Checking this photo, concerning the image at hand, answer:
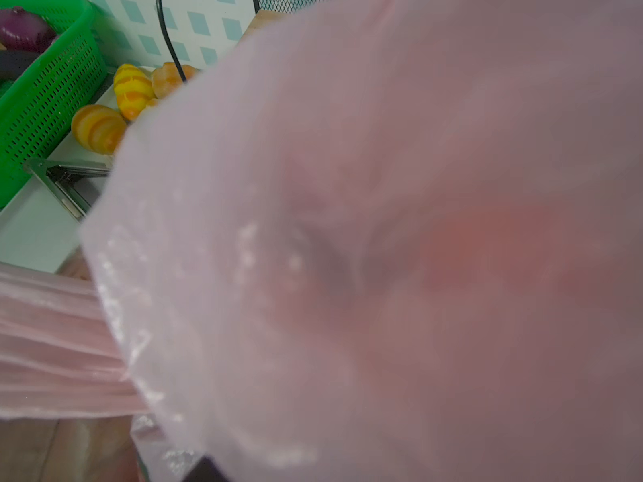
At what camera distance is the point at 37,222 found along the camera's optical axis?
0.390m

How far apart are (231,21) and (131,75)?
19.0 cm

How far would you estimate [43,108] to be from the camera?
405 mm

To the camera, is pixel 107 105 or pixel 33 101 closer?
pixel 33 101

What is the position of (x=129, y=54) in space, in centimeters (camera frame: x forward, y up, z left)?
(52.7, 33.6, 36.7)

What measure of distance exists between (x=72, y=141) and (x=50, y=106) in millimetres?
48

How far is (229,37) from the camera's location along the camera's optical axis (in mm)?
442

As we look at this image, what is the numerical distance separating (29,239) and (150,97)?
0.257m

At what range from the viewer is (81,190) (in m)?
0.405

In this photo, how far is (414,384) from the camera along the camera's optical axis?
5.19 inches

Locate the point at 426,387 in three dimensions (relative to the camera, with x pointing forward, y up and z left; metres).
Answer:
(0.132, -0.067, -0.052)

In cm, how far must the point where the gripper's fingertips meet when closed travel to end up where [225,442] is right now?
7.2

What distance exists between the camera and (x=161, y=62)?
0.522m

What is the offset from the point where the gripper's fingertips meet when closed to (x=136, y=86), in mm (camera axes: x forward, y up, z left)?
(355, 285, 305)

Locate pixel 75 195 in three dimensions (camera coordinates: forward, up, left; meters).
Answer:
(0.389, 0.060, 0.337)

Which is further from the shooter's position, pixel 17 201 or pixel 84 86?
pixel 84 86

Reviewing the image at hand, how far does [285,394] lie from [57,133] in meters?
0.547

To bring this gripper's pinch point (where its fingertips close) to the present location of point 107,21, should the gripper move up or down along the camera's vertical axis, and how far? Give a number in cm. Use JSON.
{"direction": "up", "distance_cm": 40.9}

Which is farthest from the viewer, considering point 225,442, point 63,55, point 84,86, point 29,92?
point 84,86

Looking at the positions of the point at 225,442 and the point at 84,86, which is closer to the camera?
the point at 225,442

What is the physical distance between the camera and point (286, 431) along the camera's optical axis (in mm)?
105

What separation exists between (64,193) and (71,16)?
0.320 metres

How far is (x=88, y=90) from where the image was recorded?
47.5cm

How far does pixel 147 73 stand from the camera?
503 mm

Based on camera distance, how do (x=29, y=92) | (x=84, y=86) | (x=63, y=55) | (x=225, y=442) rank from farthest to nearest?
(x=84, y=86) → (x=63, y=55) → (x=29, y=92) → (x=225, y=442)
